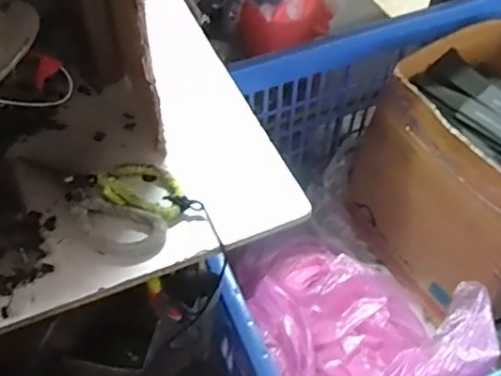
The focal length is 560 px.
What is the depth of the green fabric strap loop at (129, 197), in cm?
56.7
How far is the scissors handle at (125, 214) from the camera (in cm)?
54.1
